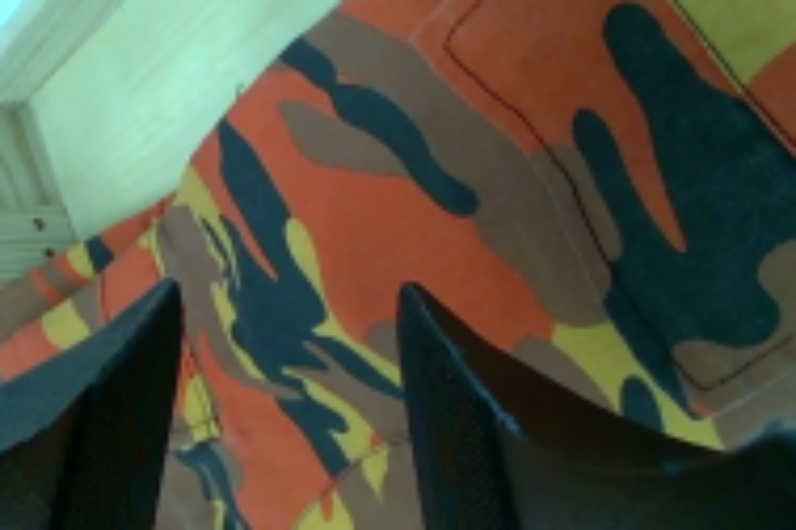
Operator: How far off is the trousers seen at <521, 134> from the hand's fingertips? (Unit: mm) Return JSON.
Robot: {"result_mm": 86}
